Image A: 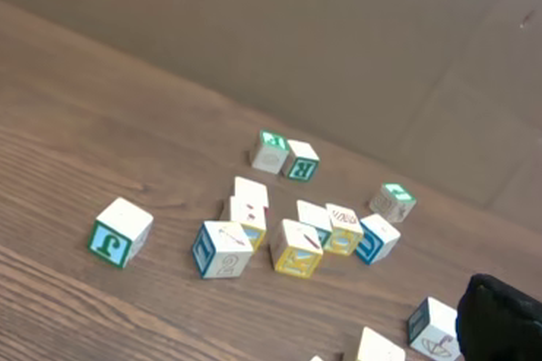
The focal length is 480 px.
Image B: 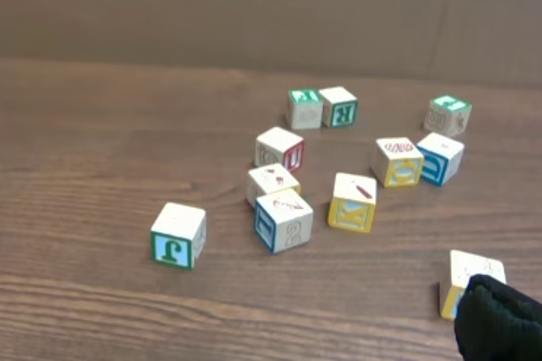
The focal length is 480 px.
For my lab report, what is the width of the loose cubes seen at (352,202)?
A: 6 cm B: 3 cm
B: 3 cm

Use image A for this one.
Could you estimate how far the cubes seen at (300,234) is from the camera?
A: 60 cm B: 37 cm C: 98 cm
B: 37 cm

